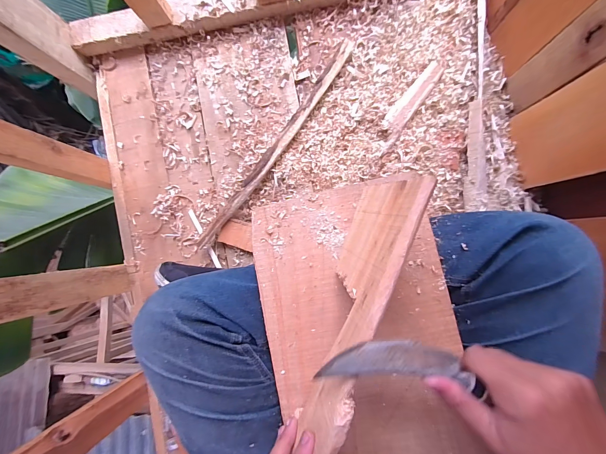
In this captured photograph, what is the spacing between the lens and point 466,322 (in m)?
0.320

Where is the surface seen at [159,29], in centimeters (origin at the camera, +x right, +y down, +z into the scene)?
(-24.8, -34.3, 51.1)

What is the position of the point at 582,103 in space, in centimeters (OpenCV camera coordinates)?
(33.2, -14.7, 35.0)

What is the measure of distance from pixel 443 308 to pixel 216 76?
0.525 metres

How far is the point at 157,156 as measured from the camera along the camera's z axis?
0.545m

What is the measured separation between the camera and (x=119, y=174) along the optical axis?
0.551 metres

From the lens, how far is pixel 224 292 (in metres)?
0.355

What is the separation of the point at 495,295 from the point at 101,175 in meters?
0.629

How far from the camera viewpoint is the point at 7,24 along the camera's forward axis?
1.344 ft

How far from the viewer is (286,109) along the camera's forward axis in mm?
532

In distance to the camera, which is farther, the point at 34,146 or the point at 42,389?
the point at 42,389

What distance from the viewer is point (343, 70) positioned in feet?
1.696

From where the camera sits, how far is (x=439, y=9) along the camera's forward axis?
0.502 m

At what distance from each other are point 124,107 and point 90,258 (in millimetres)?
600

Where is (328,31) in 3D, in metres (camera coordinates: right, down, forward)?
(0.046, -0.350, 0.528)

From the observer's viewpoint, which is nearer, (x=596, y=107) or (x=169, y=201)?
(x=596, y=107)

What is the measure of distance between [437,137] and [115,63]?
0.598 meters

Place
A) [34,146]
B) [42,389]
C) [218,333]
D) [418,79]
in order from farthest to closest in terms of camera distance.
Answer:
[42,389] → [418,79] → [34,146] → [218,333]

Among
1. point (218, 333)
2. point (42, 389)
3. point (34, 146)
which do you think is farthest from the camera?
point (42, 389)

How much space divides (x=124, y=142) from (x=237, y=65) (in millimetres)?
251

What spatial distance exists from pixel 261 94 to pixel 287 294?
0.380 meters

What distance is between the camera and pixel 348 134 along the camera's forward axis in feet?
1.693

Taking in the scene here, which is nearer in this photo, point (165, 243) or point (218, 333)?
point (218, 333)
